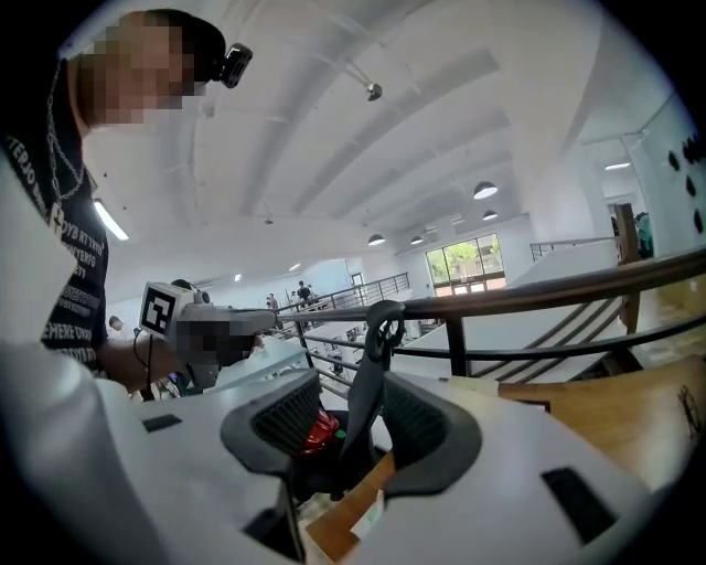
I'm trying to tell which is farther from the camera, the spot at pixel x=300, y=363 or the spot at pixel x=207, y=201.
A. the spot at pixel x=207, y=201 B. the spot at pixel x=300, y=363
=> A
What's the front-to-back distance from the spot at pixel x=256, y=141 to the spot at pixel x=331, y=131, relative to the camera?
A. 0.24 m B. 0.52 m C. 0.35 m D. 0.76 m
=> C
Give me the direct distance from the spot at pixel x=446, y=156 to the spot at pixel x=331, y=131.
A. 10.92 m B. 2.65 m C. 5.37 m D. 1.30 m
=> B
